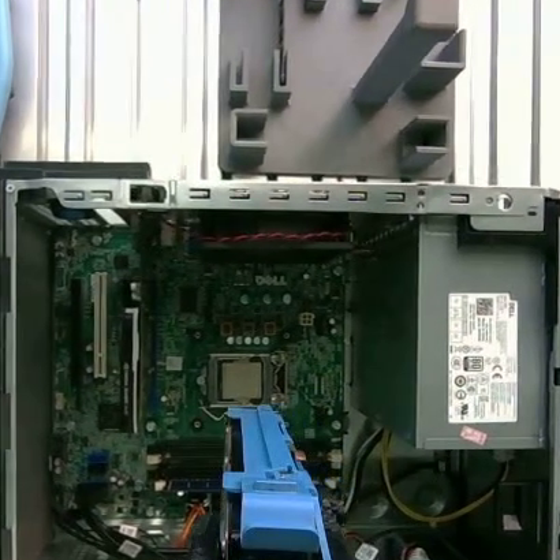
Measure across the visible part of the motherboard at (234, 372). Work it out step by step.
Actual size ≈ 24.4 cm
Endpoints: (55, 371), (346, 373)
Apparent size = √((346 − 55)² + (373 − 371)²) = 291 px
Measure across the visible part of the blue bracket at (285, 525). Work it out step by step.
Actual size ≈ 2.0 cm
Endpoints: (241, 530), (322, 522)
Apparent size = √((322 − 241)² + (530 − 522)²) = 81 px
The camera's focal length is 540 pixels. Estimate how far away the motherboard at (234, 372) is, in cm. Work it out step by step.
Depth = focal length × actual size ÷ apparent size = 540 × 24.4 ÷ 291 = 45.3 cm
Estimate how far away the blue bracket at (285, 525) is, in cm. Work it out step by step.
Depth = focal length × actual size ÷ apparent size = 540 × 2.0 ÷ 81 = 13.3 cm
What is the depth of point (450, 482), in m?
0.474
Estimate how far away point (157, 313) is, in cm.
45.1
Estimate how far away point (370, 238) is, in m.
0.413
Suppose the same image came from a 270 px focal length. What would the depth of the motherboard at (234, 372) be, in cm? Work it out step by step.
Depth = focal length × actual size ÷ apparent size = 270 × 24.4 ÷ 291 = 22.6 cm
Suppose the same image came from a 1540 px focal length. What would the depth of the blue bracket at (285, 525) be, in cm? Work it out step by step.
Depth = focal length × actual size ÷ apparent size = 1540 × 2.0 ÷ 81 = 38.0 cm
